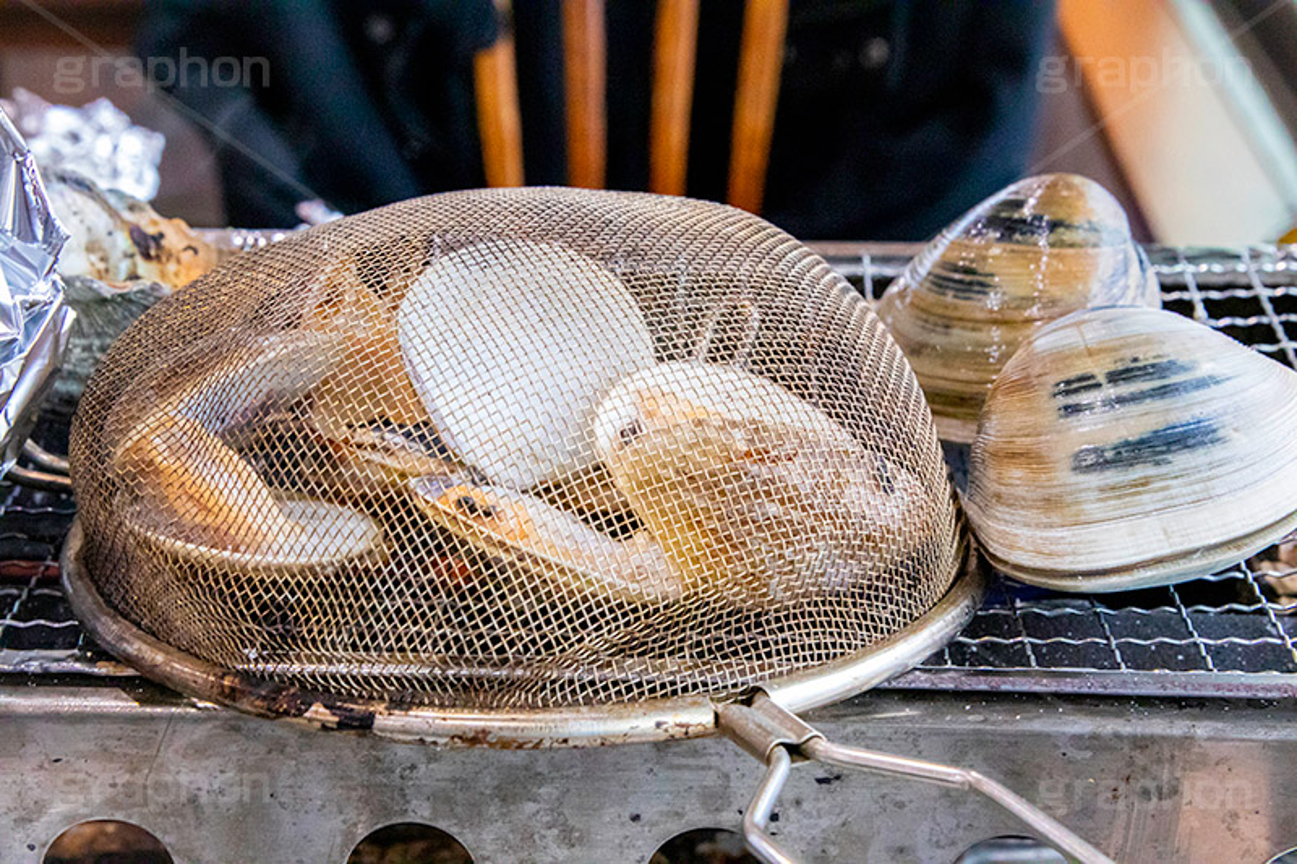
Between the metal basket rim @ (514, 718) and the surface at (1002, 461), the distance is 16cm.
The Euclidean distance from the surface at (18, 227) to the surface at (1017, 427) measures 29cm.
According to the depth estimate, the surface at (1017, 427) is 47cm from the camera.
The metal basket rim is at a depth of 42cm.
